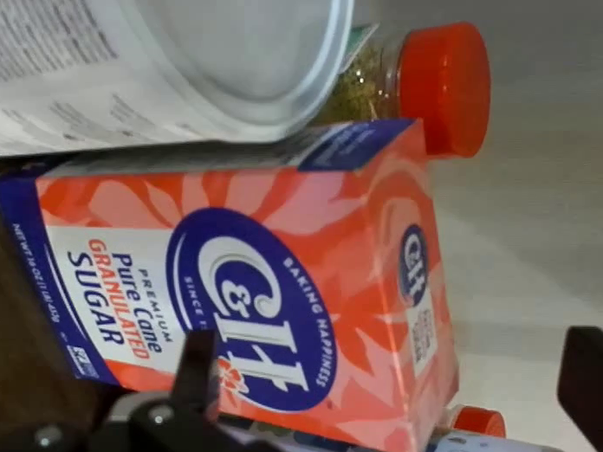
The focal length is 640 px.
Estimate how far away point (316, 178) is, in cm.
16.1
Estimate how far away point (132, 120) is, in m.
0.157
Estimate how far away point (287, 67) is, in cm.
16.9
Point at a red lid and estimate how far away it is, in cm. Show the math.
Pixel: (443, 59)
Opposite edges: (444, 26), (444, 156)
Apparent size = 156 - 26 = 130 px
Physical size: about 5.1 cm
Distance = focal length * physical size / apparent size = 640 * 5.1 / 130 = 25.1 cm
